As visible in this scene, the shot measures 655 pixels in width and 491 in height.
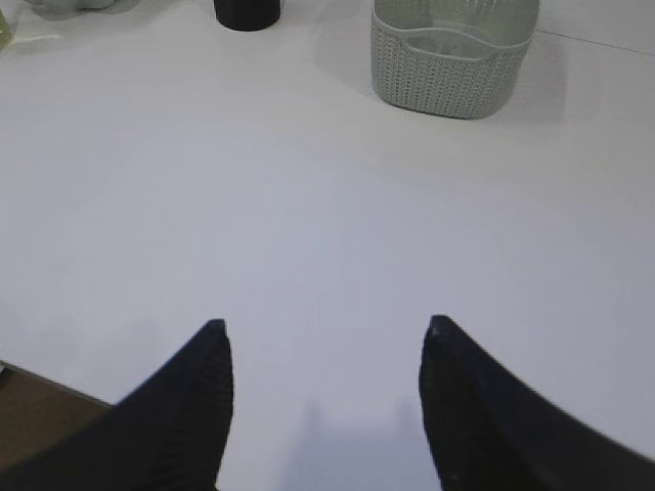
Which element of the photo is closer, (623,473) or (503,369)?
(623,473)

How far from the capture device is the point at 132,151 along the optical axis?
469 mm

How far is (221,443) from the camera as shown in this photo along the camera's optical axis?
0.350 feet

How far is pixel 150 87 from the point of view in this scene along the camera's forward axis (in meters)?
0.530

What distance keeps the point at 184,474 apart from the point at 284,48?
0.559 m

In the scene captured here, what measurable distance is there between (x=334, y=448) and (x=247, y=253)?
16.2 centimetres

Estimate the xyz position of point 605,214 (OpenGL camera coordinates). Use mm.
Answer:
(238, 11, -437)

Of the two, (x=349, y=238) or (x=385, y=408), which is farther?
(x=349, y=238)

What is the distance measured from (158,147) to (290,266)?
186 mm

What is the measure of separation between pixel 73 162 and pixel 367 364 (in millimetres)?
322

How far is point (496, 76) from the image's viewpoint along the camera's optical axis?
461 millimetres

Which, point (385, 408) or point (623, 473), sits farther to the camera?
point (385, 408)

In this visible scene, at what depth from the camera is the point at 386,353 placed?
350mm

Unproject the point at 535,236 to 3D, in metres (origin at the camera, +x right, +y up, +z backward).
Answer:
(0.171, -0.008, -0.419)

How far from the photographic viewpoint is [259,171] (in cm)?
45.8

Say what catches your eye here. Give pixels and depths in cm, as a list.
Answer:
- basket [452, 54]: 45.4 cm

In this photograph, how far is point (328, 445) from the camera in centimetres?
31.2

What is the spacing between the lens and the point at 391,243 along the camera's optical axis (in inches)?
16.16
